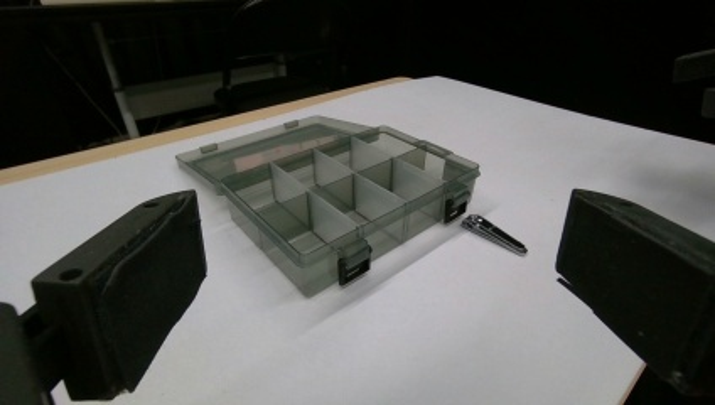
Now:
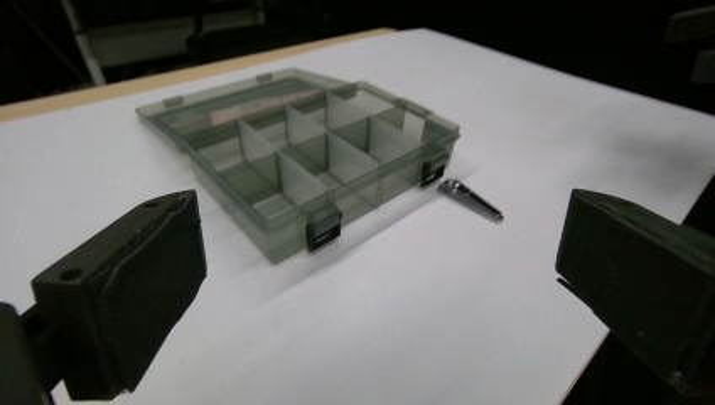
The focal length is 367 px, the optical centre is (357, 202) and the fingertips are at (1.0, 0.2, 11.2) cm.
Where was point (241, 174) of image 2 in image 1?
[275, 213]
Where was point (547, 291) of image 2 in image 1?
[576, 322]
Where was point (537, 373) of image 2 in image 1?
out of view
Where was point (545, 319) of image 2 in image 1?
[576, 351]
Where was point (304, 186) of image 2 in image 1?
[334, 223]
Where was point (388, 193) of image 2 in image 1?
[413, 229]
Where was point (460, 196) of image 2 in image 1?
[484, 230]
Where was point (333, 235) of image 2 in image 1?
[363, 269]
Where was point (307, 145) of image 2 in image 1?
[335, 186]
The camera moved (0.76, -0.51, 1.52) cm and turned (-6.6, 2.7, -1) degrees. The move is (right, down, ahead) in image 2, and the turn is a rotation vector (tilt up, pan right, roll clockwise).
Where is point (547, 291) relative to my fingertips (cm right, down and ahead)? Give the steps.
Match in image 1: (576, 322)
Lens distortion: small
Corrected for the turn = (576, 322) rotated by (6.6, -2.7, 1) degrees = (545, 278)
Parallax in y = 278 - 291 = -13 px
Pixels from centre = 278 - 202 = 76 px
Depth = (focal length * move down - pixels from centre * move ahead) / parallax = (367 * (-0.51) - 76 * 1.52) / (-13) = (-187.17 - 115.52) / (-13) = -302.69 / (-13) = 23.3 cm
Right of the camera = (x - centre x) * depth / focal length = (547 - 357) * 23.3 / 367 = 12.1 cm
Down from the camera = (y - centre y) * depth / focal length = (291 - 202) * 23.3 / 367 = 5.7 cm
From the fingertips = (right, down, depth) - fingertips = (12.1, 5.7, 23.3) - (1.0, 0.2, 11.2) = (11.1, 5.5, 12.1) cm
Would closing now pinch that exact spot? no
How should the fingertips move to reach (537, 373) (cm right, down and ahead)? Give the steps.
Match in image 1: out of view, so can't triangulate
Estimated depth: about 19.7 cm
Right of the camera = (x - centre x) * depth / focal length = (537 - 357) * 19.7 / 367 = 9.7 cm
Down from the camera = (y - centre y) * depth / focal length = (373 - 202) * 19.7 / 367 = 9.2 cm
From the fingertips = (right, down, depth) - fingertips = (9.7, 9.2, 19.7) - (1.0, 0.2, 11.2) = (8.7, 9.0, 8.5) cm
Would closing now pinch that exact spot? no
